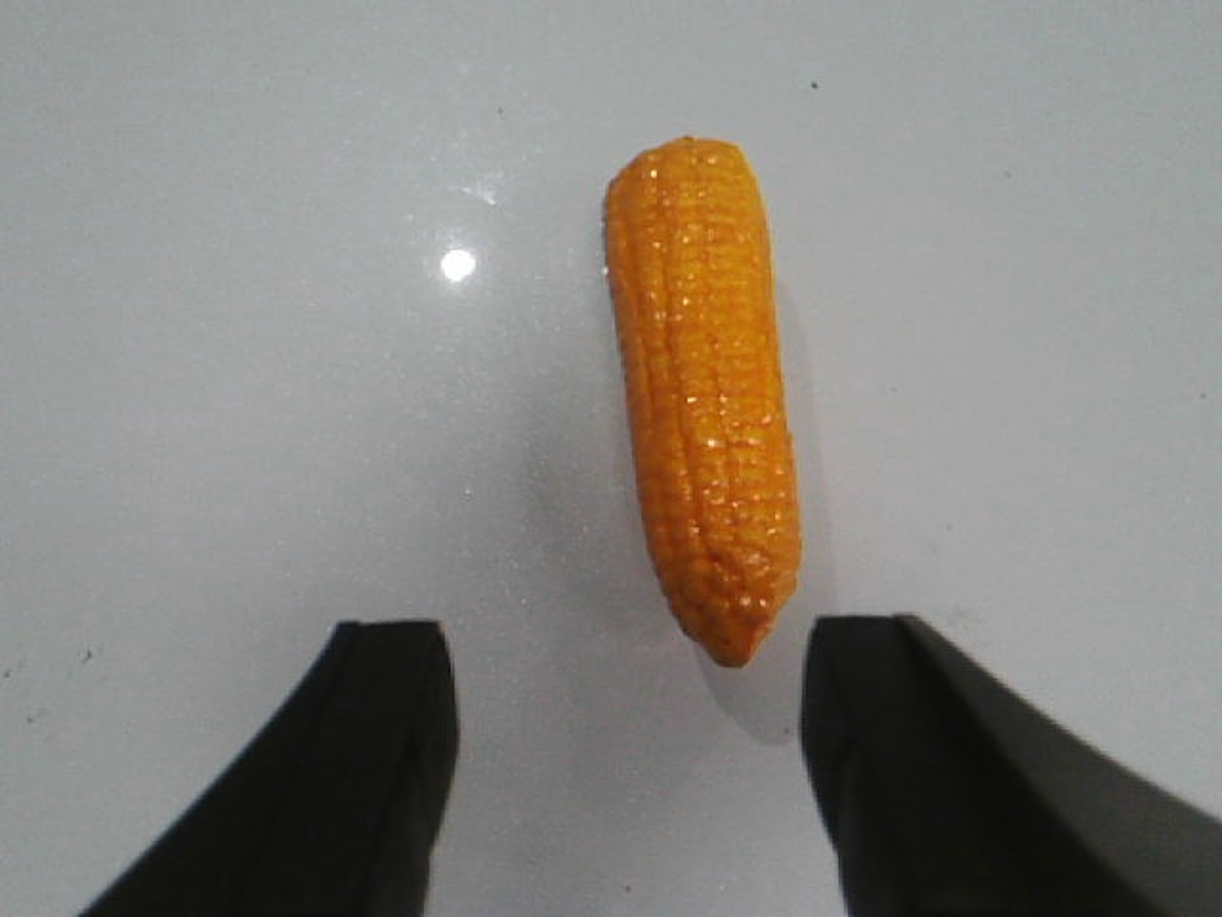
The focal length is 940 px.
[request] Looking at the orange-yellow kernelled corn cob near (709, 392), how wide is it, in millimetres?
[reply] Close to 37 mm.
[request] how big is the orange-yellow kernelled corn cob near (709, 392) lengthwise
Answer in millimetres.
[reply] It measures roughly 132 mm.
[request] Find the depth of the orange-yellow kernelled corn cob near (709, 392). Answer in millimetres.
[reply] 218 mm from the camera.
